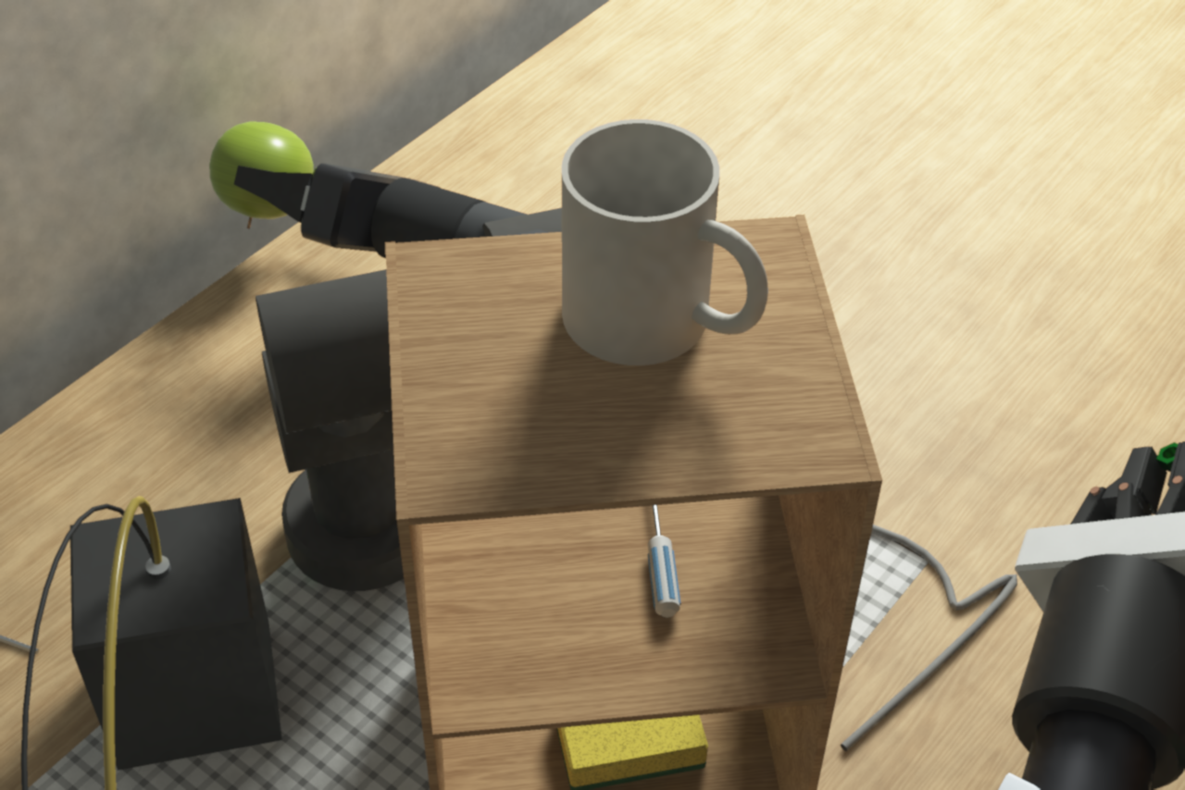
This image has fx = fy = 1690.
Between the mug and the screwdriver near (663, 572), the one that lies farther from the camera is the screwdriver.
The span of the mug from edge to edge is 9.0 cm.
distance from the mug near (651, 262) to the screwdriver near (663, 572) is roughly 24.2 cm
